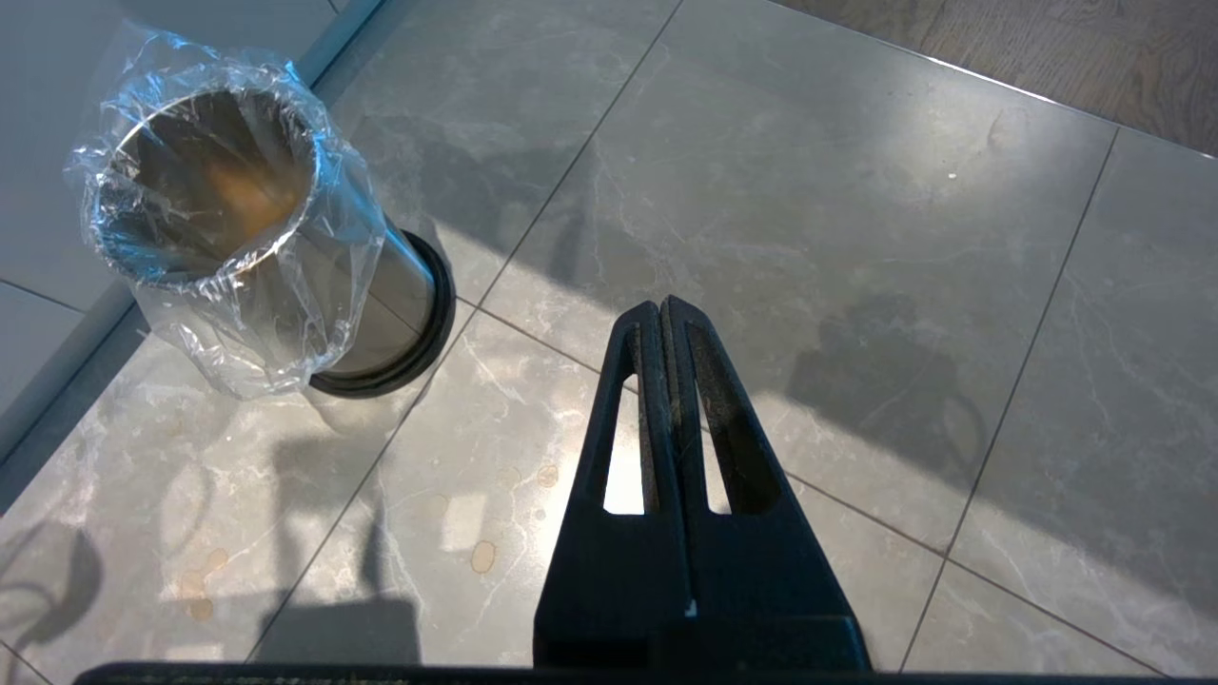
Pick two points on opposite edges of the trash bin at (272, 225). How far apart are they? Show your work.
Physical size ≈ 21.9 cm
Endpoints: (150, 321), (360, 158)
Apparent size = √((360 - 150)² + (321 - 158)²) = 266 px
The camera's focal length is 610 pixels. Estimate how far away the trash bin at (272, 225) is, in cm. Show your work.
Depth = focal length × physical size / apparent size = 610 × 21.9 / 266 = 50.2 cm
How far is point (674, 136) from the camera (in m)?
0.815
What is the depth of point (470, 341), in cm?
75.3
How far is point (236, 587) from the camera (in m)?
0.688
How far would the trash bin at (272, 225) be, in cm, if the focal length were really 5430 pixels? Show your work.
Depth = focal length × physical size / apparent size = 5430 × 21.9 / 266 = 447.1 cm
